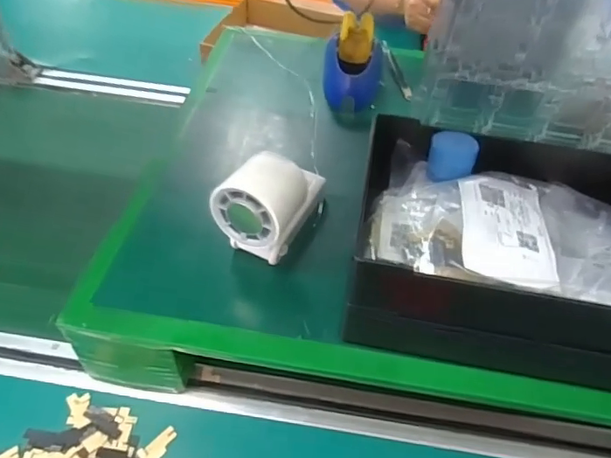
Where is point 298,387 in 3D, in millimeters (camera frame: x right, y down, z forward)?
(-6, 148, 484)

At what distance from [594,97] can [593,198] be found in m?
0.106

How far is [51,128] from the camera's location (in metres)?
0.866

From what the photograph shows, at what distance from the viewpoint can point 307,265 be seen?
45.4 centimetres

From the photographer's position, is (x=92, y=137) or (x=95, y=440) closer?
(x=95, y=440)

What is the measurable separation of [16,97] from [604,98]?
0.841 metres

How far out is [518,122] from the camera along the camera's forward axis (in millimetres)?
406

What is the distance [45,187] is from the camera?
0.893m

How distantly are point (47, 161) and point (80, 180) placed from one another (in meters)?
0.065

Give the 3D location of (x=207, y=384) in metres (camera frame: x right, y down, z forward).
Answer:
(-0.092, 0.145, 0.487)

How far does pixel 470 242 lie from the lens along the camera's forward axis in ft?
1.151

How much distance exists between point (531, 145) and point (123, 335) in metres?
0.399

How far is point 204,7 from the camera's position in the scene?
1835mm

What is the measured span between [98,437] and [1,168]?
581mm

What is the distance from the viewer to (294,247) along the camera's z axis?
0.466 metres

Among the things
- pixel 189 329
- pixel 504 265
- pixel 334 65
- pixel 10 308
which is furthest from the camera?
pixel 10 308

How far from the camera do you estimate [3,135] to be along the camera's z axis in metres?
0.833

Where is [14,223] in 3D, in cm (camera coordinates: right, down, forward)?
(-50.1, -1.2, 87.5)

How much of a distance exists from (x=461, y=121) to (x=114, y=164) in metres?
0.713

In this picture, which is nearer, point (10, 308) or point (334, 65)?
point (334, 65)

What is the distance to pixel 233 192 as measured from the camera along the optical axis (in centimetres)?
38.7

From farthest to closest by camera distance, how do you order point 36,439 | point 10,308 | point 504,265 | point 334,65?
point 10,308, point 334,65, point 36,439, point 504,265

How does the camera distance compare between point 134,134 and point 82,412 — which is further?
point 134,134
